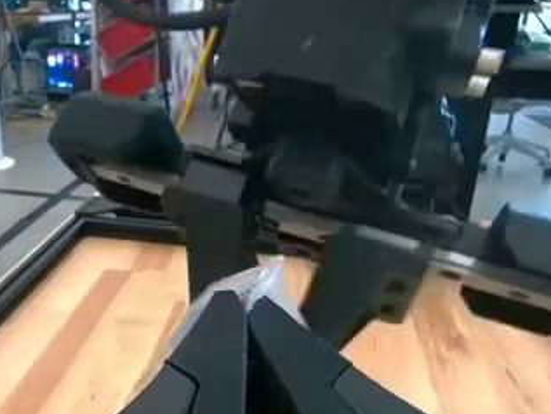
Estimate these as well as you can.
the surface at x=98, y=303 depth - 50.9cm.
the surface at x=390, y=180 depth - 18.2cm.
the surface at x=39, y=124 depth - 397.9cm.
